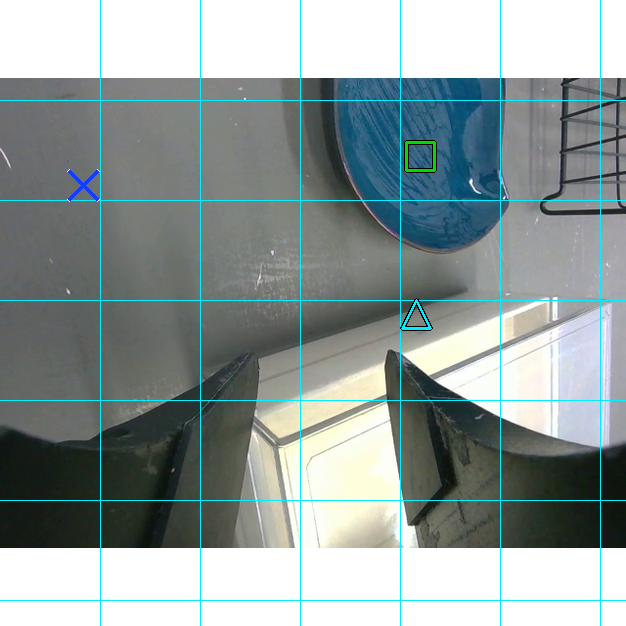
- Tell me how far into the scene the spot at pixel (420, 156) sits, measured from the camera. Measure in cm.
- about 26.1 cm
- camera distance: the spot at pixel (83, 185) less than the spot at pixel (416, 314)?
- yes
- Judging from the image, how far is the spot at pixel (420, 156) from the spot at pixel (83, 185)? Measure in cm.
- about 20.5 cm
